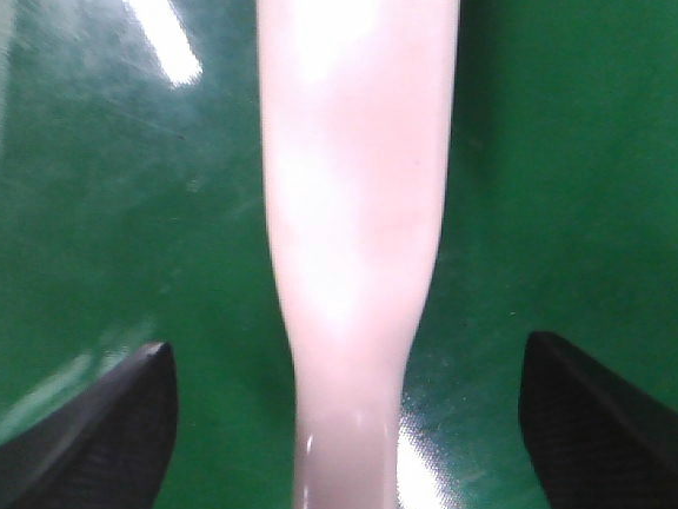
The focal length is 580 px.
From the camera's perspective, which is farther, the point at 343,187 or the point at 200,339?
the point at 200,339

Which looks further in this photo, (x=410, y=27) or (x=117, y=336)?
(x=117, y=336)

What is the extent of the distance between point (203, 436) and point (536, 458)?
136mm

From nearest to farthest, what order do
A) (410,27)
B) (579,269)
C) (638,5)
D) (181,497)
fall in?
(410,27) → (638,5) → (579,269) → (181,497)

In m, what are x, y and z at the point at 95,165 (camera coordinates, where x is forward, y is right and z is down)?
(0.181, -0.075, -0.028)

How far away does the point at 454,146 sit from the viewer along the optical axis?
17.9cm

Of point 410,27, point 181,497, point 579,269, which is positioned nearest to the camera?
point 410,27

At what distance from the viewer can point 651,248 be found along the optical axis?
0.191 meters

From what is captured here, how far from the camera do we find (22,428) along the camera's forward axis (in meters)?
0.206

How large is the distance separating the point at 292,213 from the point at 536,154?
9.2 cm

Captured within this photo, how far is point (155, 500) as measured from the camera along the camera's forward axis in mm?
102

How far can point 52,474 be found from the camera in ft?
0.243

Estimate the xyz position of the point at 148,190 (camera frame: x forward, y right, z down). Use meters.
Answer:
(0.183, -0.059, -0.020)

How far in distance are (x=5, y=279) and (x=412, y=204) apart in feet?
0.464

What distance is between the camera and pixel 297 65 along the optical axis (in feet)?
0.393

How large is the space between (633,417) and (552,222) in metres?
0.107

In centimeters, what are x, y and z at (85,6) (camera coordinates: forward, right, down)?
(16.6, -7.3, -7.1)

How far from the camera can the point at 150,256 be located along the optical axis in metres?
0.189

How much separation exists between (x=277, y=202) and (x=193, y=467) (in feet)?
0.418

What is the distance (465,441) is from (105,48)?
175 mm

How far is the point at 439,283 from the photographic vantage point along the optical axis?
19.3cm

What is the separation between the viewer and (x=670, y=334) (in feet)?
0.658

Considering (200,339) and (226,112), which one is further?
(200,339)
